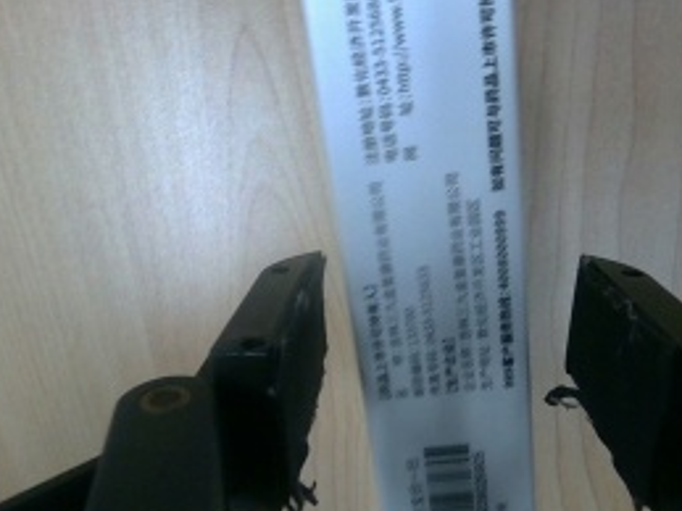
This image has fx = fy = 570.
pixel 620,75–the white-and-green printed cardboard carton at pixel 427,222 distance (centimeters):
11.5
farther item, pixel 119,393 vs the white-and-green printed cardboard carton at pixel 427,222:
pixel 119,393
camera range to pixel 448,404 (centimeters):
9.3
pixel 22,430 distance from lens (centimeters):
21.4
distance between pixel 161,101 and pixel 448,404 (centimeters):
12.8
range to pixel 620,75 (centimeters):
16.3
